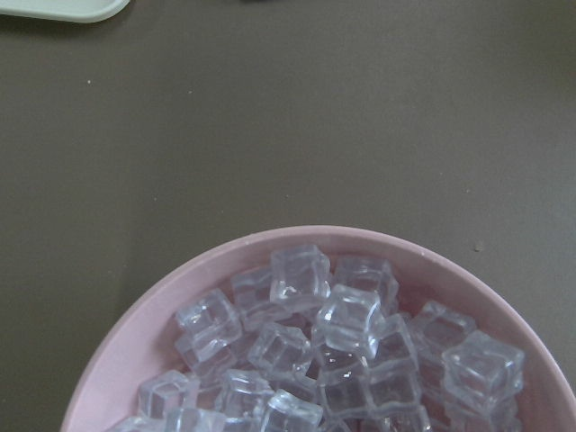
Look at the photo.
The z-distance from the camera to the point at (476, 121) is 274 mm.
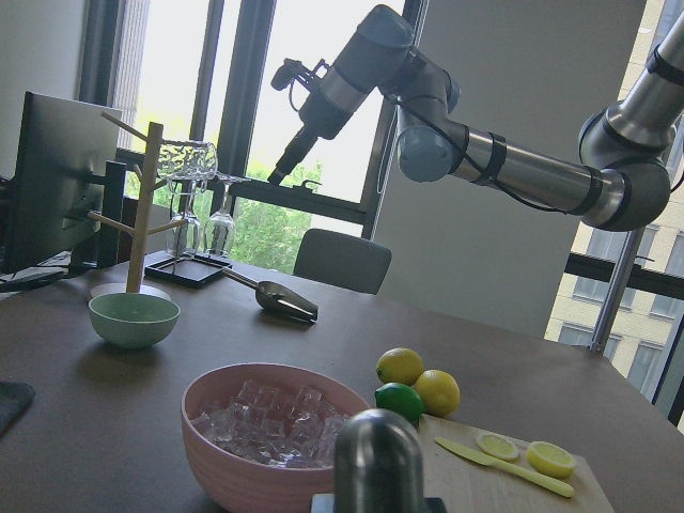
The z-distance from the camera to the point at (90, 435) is 545 mm.
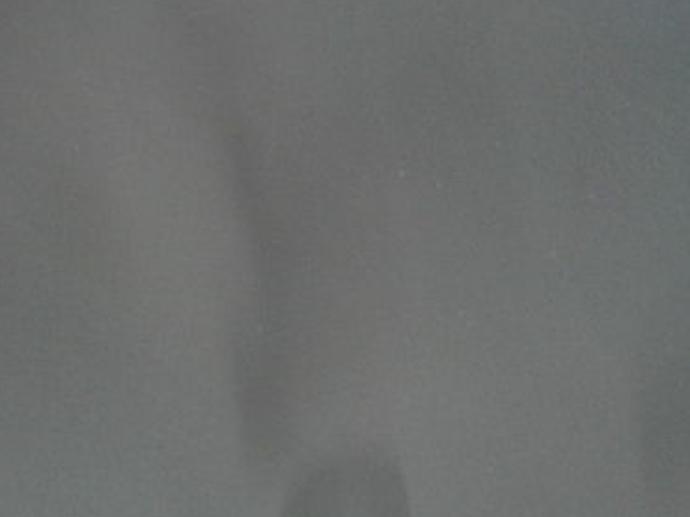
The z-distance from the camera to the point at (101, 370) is 186 mm.
